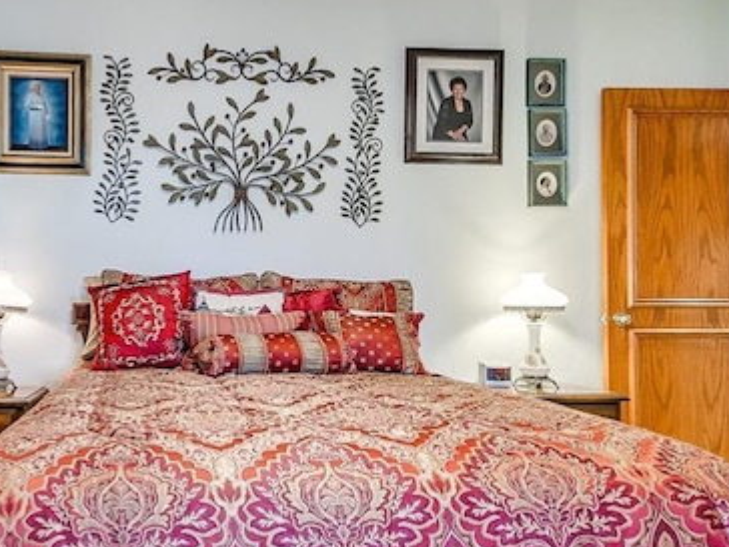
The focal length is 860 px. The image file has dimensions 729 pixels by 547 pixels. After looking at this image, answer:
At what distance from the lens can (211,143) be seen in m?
4.11

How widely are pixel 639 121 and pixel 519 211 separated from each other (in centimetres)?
75

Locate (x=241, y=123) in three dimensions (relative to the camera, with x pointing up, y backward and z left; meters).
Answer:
(0.74, -4.15, 0.61)

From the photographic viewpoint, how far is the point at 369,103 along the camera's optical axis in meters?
4.27

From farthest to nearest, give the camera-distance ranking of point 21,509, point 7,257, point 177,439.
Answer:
point 7,257, point 177,439, point 21,509

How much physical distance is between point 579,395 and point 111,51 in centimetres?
272

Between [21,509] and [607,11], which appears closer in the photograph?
[21,509]

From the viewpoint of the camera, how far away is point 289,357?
130 inches

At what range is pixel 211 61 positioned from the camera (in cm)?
411

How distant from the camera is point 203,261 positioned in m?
4.13

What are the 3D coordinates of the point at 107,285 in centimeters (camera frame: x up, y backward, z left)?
(-5, -372, 114)

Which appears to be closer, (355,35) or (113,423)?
(113,423)

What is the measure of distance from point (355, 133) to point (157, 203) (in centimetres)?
104

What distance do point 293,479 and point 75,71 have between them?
2.88 meters

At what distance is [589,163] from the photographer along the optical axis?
4.50 metres

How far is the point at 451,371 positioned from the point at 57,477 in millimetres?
2872

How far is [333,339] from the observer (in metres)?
3.44

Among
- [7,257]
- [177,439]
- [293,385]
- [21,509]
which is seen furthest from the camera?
[7,257]

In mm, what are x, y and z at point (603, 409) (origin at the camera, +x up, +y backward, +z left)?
(-602, -4039, -1062)

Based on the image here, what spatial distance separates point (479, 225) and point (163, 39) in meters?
1.83

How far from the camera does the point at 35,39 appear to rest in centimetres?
394

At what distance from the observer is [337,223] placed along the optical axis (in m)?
4.25
